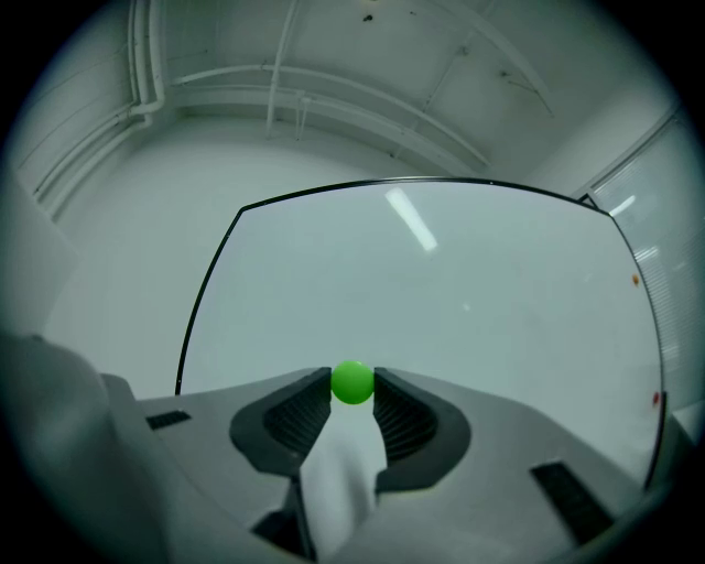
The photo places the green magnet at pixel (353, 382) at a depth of 10.3 centimeters.
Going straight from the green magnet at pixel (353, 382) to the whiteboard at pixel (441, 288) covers 16.1 centimeters.
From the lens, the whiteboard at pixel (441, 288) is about 20.1 centimeters away.
